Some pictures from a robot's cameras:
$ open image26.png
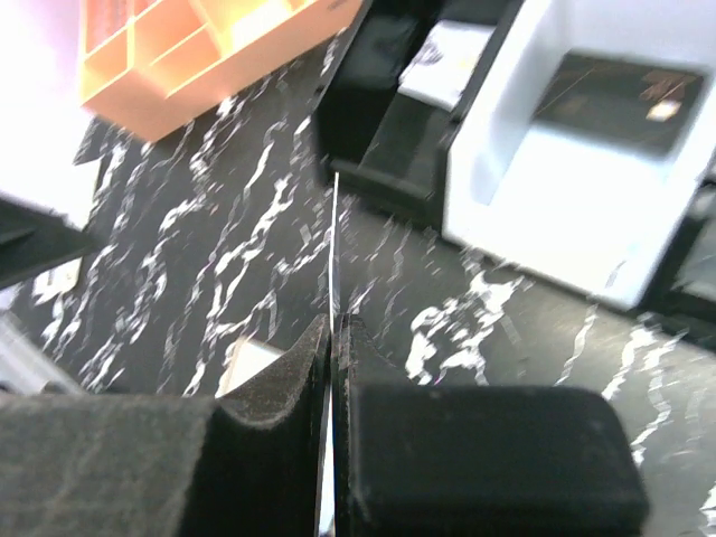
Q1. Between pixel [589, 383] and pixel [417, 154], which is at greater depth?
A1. pixel [417, 154]

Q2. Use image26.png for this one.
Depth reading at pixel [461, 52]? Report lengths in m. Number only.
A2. 0.35

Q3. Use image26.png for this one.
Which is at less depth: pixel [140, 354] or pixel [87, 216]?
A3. pixel [140, 354]

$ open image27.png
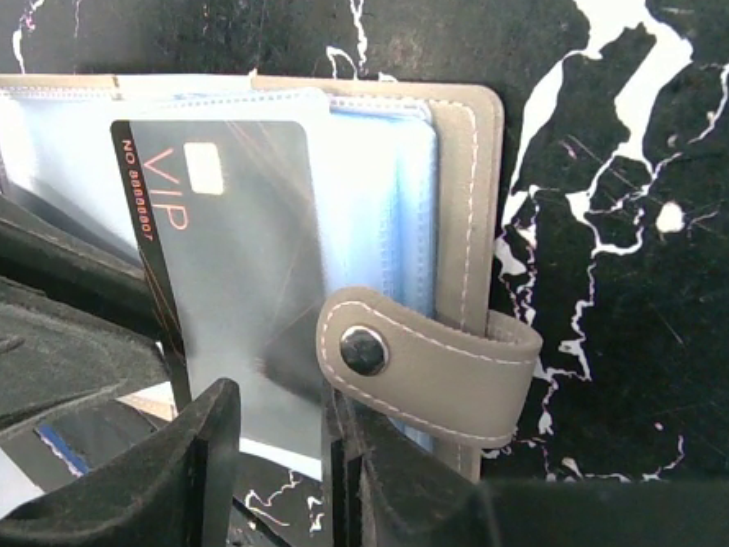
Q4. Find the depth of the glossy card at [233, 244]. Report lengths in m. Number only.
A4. 0.15

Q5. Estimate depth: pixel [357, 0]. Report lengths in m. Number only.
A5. 0.12

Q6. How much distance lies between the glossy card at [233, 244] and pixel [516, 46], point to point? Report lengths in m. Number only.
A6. 0.07

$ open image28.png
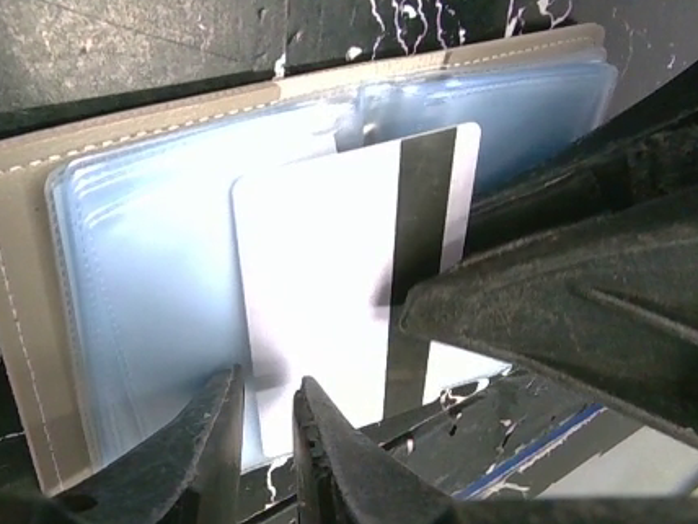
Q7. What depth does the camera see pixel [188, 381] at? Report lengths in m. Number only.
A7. 0.13

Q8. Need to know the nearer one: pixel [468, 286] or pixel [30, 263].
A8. pixel [30, 263]

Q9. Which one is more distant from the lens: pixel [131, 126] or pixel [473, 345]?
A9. pixel [473, 345]

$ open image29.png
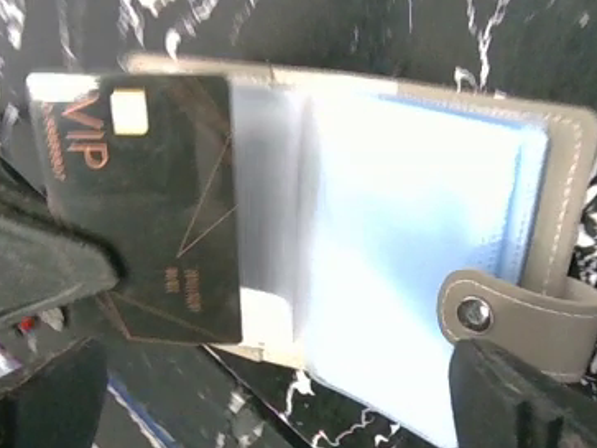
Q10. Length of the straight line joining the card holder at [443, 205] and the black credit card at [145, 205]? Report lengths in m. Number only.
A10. 0.08

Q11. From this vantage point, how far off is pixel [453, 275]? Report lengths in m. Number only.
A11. 0.16

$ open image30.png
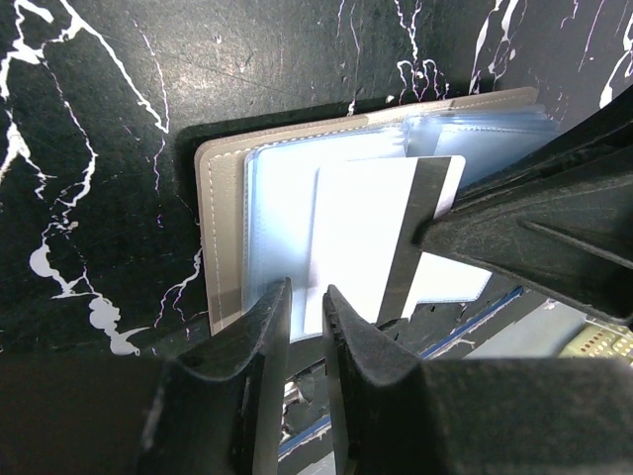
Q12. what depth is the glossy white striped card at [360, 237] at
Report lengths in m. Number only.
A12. 0.15

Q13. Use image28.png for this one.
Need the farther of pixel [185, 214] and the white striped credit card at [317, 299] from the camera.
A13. white striped credit card at [317, 299]

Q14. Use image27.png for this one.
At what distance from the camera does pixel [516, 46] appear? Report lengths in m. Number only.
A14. 0.11

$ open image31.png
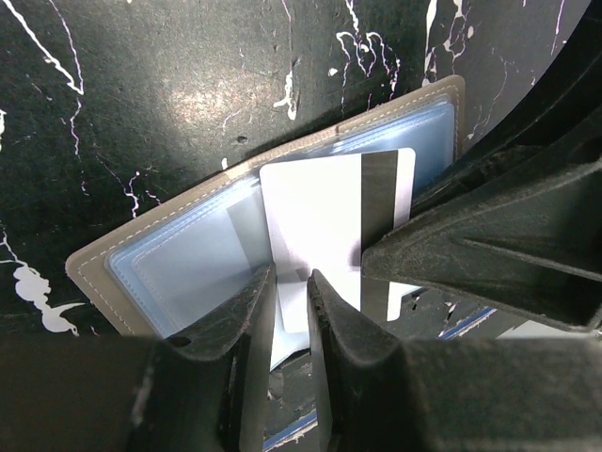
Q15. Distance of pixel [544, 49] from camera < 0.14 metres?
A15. no

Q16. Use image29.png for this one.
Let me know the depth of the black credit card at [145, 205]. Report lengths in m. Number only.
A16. 0.19

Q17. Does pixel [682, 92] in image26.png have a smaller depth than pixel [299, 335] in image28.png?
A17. no

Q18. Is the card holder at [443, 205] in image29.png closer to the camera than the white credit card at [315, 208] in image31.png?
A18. no

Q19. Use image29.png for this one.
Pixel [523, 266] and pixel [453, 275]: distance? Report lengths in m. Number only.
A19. 0.02

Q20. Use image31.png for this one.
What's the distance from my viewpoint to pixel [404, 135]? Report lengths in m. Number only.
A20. 0.15

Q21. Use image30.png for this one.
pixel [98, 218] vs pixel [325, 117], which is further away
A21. pixel [325, 117]

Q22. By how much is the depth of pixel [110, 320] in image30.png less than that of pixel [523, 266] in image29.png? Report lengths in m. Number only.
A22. 0.04

